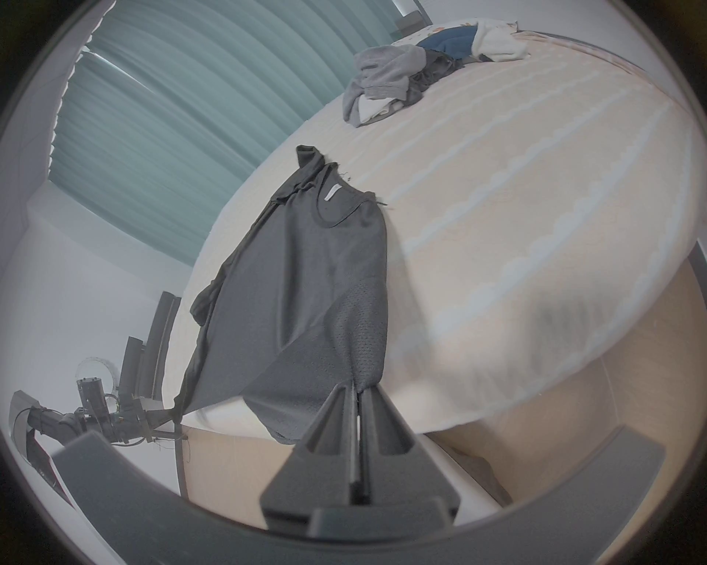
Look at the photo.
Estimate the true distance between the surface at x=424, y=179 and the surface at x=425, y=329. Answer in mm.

160 millimetres

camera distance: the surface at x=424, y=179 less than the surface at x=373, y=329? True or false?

false

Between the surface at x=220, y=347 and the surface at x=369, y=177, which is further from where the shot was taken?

the surface at x=220, y=347

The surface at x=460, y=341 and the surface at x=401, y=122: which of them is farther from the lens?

the surface at x=401, y=122

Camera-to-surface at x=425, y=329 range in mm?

130 millimetres

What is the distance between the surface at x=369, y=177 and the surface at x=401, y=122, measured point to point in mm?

150 millimetres

